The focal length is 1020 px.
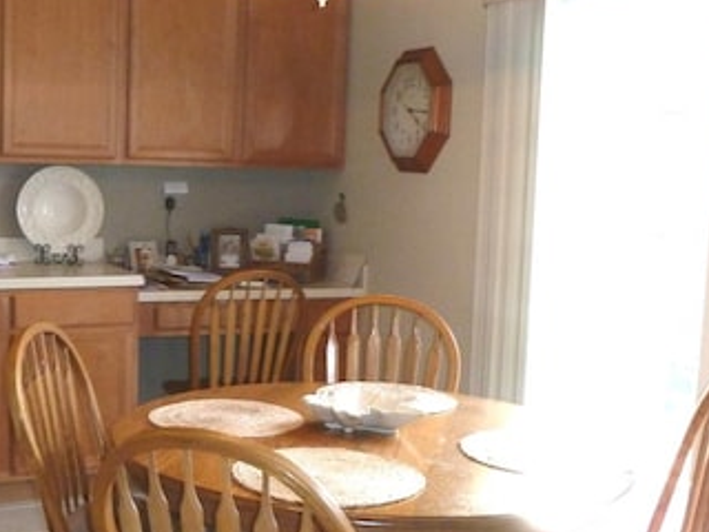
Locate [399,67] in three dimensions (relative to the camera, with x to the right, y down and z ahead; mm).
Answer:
(174, -783, 4083)

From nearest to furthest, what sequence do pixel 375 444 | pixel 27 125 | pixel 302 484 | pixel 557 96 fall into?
pixel 302 484 → pixel 375 444 → pixel 557 96 → pixel 27 125

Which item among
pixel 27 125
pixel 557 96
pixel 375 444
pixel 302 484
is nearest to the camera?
pixel 302 484

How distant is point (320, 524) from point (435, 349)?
1423 mm

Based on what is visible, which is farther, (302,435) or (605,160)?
(605,160)

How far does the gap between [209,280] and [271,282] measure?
0.35 m

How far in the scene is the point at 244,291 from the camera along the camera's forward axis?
375 centimetres

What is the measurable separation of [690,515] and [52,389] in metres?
1.48

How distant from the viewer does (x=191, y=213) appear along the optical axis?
184 inches

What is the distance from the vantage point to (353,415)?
7.53ft

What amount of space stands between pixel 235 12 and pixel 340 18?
48cm

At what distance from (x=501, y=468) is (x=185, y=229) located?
279 centimetres

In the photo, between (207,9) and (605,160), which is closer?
(605,160)

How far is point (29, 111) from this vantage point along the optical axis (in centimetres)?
392

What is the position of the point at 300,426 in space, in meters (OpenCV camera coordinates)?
(-0.13, 0.37, 2.37)

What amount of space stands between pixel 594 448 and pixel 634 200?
1117 millimetres

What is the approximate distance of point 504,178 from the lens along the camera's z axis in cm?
345

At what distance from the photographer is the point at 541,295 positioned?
340cm

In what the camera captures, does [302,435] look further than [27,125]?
No

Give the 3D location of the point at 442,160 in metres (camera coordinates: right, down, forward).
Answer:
(0.32, -0.39, 3.85)

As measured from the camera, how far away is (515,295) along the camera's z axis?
3440 mm

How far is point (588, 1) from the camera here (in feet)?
10.7

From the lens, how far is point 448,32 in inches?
149
